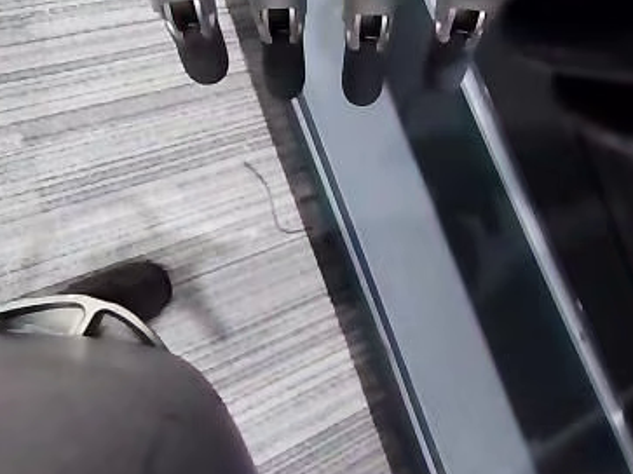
the point at (462,206) camera distance (cm)	56.1
the point at (311,239) camera depth (cm)	64.8
distance camera to the point at (210,258) (cm)	61.0
the point at (138,128) distance from viewpoint (cm)	60.1
the point at (567,311) z-depth (cm)	58.3
the point at (297,135) depth (cm)	54.0
the point at (138,269) distance from viewpoint (cm)	58.4
distance from the point at (567,311) to the point at (462,206) (cm)	17.0
